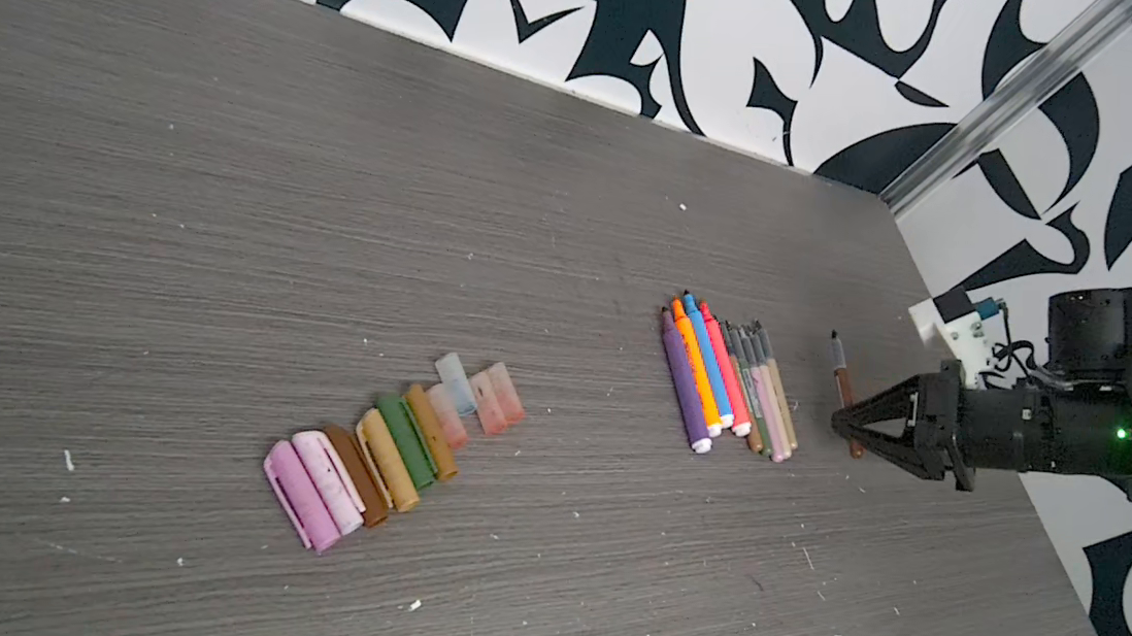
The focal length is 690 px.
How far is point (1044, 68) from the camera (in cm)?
82.4
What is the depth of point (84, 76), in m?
0.43
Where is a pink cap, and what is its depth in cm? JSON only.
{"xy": [288, 477], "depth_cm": 36.3}
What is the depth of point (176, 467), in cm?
34.8
